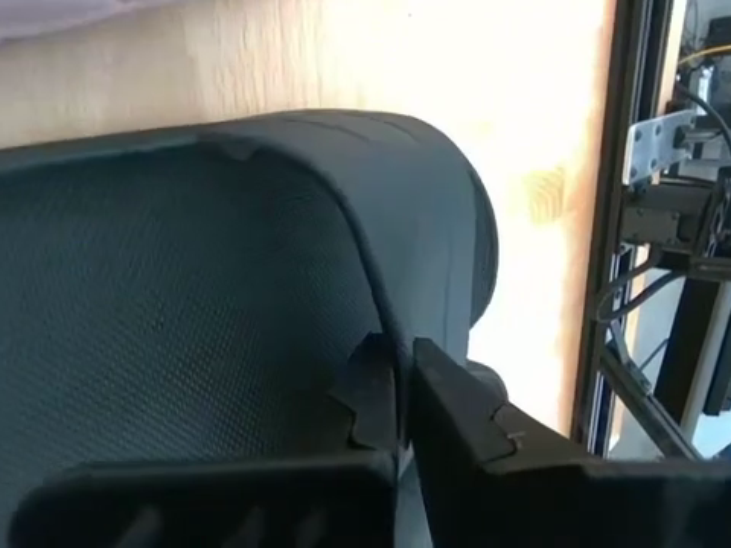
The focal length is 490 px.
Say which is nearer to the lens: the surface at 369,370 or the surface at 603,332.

The surface at 369,370

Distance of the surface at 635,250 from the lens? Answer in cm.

47.9 cm

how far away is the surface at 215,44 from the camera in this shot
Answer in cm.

12.5 cm

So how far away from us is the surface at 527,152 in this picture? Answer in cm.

34.2 cm

